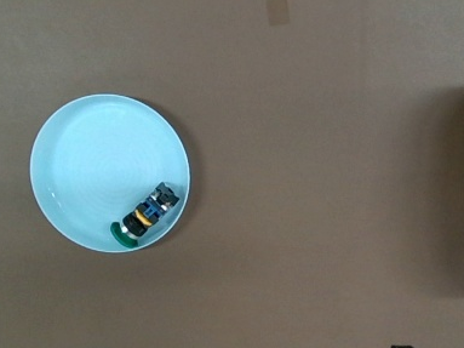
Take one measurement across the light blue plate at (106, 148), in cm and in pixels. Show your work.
True size ≈ 18.6 cm
Edge pixels: (30, 173), (189, 173)
Size in pixels = 189 − 30 = 159 px
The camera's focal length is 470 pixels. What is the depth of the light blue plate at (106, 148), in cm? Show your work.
Distance = focal length × true size / size in pixels = 470 × 18.6 / 159 = 55.0 cm
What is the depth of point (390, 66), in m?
0.533
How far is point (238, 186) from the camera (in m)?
0.558
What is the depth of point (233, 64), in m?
0.536
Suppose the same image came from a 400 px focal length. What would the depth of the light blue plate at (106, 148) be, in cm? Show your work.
Distance = focal length × true size / size in pixels = 400 × 18.6 / 159 = 46.8 cm
